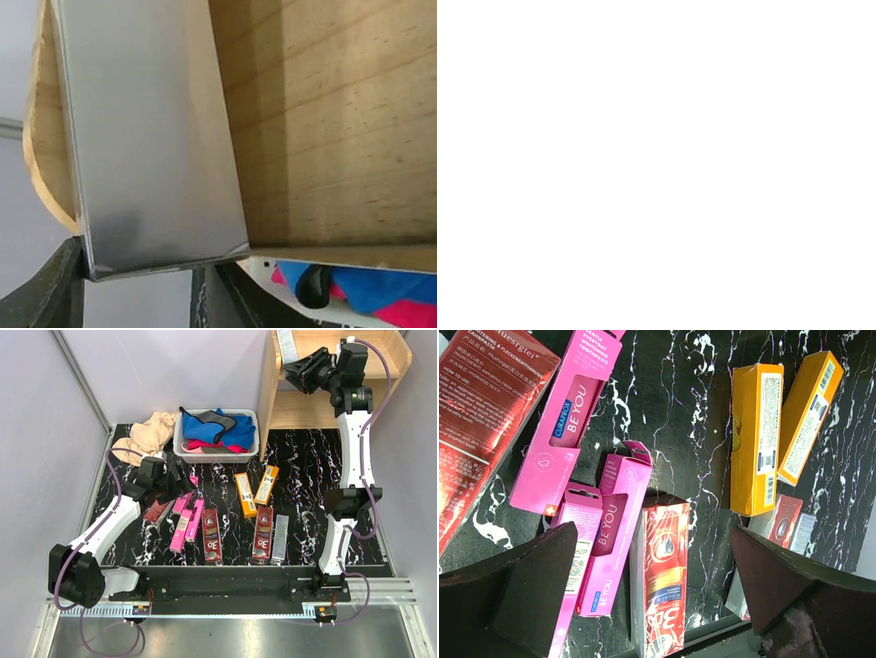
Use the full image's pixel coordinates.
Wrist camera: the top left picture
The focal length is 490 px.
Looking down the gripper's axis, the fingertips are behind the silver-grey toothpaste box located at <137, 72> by 0.015 m.
